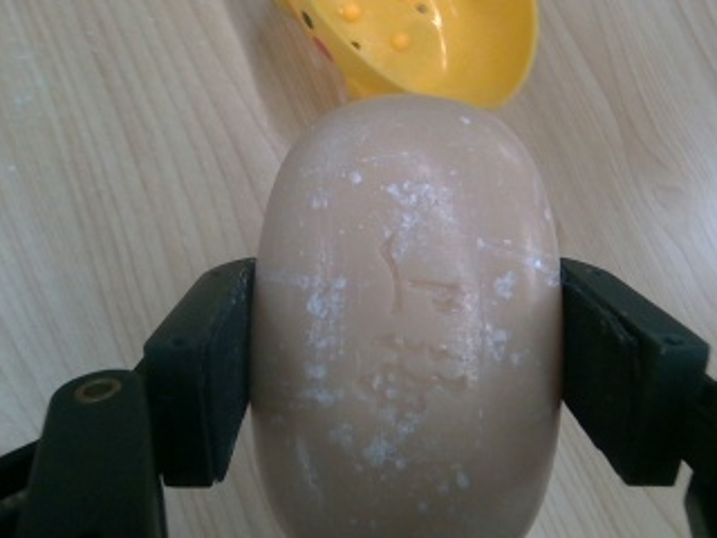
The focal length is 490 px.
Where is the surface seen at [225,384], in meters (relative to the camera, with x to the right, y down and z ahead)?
(-0.021, 0.018, 0.075)

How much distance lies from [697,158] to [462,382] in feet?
0.70

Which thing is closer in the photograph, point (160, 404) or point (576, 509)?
point (160, 404)

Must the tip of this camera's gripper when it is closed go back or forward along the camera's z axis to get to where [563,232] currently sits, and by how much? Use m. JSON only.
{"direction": "forward", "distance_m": 0.095}

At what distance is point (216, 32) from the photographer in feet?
0.66

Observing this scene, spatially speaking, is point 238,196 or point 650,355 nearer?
point 650,355

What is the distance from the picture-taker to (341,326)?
7.9cm

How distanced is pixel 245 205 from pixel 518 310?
0.440 feet

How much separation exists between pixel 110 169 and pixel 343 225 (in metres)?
0.14

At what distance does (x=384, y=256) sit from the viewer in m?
0.08

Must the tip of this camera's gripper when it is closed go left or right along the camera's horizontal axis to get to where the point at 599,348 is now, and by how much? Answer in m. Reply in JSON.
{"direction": "right", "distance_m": 0.029}

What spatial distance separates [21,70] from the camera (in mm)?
187

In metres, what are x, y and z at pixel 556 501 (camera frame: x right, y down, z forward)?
(0.078, 0.091, 0.189)

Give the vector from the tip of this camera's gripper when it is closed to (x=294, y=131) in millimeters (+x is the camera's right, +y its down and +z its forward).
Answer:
(-35, -62, 85)

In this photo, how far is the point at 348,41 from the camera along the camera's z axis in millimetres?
168

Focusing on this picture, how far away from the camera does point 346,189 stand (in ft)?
0.27

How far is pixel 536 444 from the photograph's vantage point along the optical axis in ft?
0.27

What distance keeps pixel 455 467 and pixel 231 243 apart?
0.13 metres

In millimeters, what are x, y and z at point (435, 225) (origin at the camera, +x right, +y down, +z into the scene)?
(13, -7, 80)

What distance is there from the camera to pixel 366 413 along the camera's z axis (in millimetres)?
77

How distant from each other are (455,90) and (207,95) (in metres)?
0.10

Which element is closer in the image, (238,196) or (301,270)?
(301,270)

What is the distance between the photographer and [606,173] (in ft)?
0.70

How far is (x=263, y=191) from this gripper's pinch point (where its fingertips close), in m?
0.10

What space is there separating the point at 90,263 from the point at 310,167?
0.428 feet
